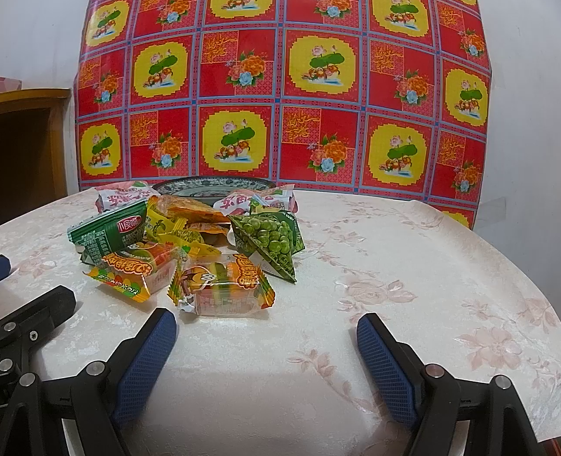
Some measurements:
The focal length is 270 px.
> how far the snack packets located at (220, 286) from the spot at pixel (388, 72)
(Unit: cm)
It's about 46.4 centimetres.
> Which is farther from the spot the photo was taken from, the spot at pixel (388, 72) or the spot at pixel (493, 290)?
I'd go with the spot at pixel (388, 72).
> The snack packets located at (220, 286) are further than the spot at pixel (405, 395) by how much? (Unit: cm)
The gap is 5.6 centimetres.
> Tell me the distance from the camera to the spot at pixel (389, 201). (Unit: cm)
Its depth is about 40.1 centimetres.
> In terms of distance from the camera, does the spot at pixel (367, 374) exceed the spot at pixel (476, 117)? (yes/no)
no
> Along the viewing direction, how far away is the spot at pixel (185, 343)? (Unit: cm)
Close to 10.8 centimetres.
